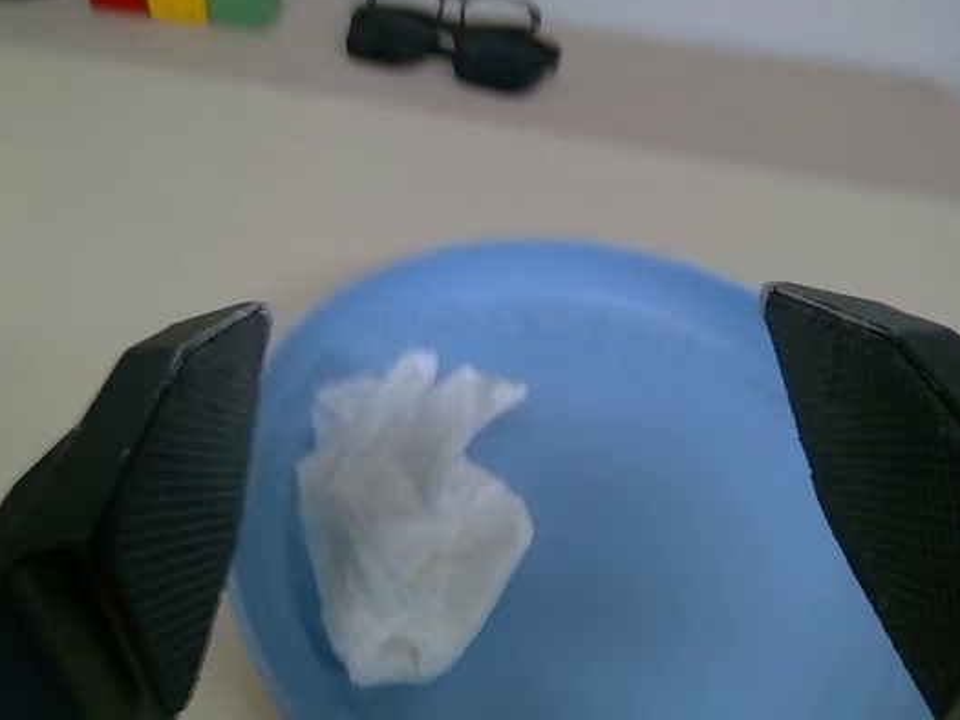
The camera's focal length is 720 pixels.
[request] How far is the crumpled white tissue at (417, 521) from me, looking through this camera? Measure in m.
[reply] 0.186 metres
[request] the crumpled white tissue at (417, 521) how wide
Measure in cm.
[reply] 6.0 centimetres
